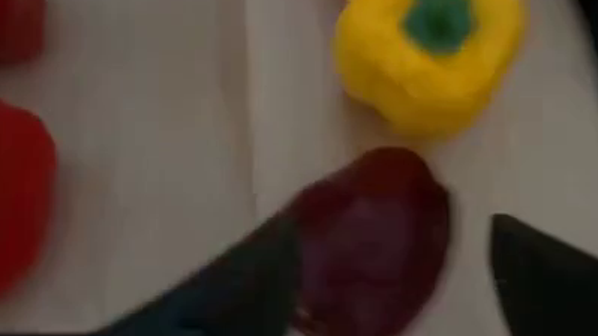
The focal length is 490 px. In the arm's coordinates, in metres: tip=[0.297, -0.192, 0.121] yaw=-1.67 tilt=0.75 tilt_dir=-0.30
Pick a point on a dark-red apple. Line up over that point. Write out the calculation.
Dark-red apple: at (373, 250)
Going straight down, the gripper lands at: (355, 276)
Gap right in the image ≈ 0.006 m
Gap up in the image ≈ 0.009 m
Image right, in the arm's axes = (cos(yaw), sin(yaw)) = (cos(-1.67), sin(-1.67)) = (-0.099, -0.995)
Image up, in the arm's axes = (-sin(yaw), cos(yaw)) = (0.995, -0.099)
Move = gap right × image right + gap up × image up = 0.006 × (-0.099, -0.995) + 0.009 × (0.995, -0.099) = (0.008, -0.007) m
Goal = tip + move = (0.297, -0.192) + (0.008, -0.007) = (0.305, -0.199) m
Length of the move = √(0.008² + (-0.007)²) = 0.011 m
Lined up already (within 0.02 m)? 0.011 < 0.02, so yes
